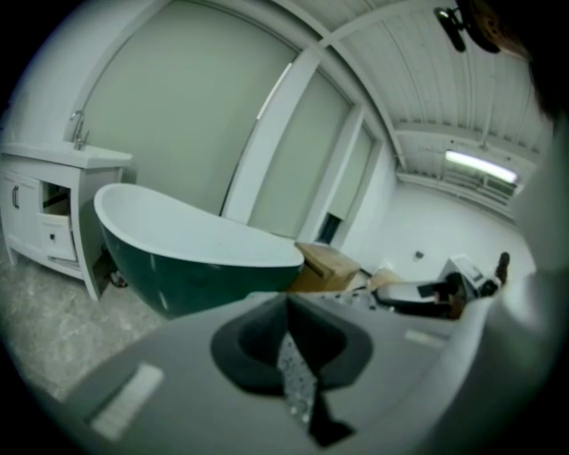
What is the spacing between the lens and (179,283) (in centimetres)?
38.4

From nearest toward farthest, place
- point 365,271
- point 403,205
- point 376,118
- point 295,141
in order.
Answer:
point 295,141
point 376,118
point 403,205
point 365,271

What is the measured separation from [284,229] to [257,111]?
126.9 cm

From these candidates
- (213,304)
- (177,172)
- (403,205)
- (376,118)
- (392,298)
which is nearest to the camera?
(392,298)

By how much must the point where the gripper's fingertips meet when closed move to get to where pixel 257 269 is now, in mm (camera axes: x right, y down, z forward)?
(-132, 143, 488)

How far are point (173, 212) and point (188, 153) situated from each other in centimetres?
49.6

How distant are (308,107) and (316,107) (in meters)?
0.114

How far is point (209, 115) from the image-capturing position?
0.792 m

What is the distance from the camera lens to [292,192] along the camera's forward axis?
4.828ft

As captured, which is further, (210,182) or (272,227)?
(272,227)

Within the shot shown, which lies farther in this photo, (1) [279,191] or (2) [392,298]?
(1) [279,191]

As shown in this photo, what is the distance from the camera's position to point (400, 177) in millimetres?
2357

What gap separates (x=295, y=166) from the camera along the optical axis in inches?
54.11

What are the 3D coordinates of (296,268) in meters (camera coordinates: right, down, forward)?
(0.082, 0.275, 0.862)

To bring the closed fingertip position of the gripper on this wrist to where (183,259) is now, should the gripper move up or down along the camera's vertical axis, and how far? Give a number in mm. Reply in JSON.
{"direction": "down", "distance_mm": 48}

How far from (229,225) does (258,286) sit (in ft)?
1.788

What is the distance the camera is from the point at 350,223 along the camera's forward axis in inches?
79.62

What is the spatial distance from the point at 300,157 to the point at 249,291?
136.1 centimetres

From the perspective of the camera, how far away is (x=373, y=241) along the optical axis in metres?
2.788

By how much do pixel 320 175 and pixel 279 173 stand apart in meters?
0.584

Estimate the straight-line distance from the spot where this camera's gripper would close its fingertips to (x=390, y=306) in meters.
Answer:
0.138

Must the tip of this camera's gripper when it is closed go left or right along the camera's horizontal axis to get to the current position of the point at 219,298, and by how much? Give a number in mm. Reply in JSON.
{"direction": "left", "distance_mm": 309}

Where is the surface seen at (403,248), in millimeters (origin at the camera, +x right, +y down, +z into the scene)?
(2553, 452, 2299)

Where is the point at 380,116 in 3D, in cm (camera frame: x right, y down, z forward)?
(151.5, -175.1, 147.7)

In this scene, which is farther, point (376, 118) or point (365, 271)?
point (365, 271)

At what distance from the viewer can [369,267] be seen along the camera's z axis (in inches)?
109.68

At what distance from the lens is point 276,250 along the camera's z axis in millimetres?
1039
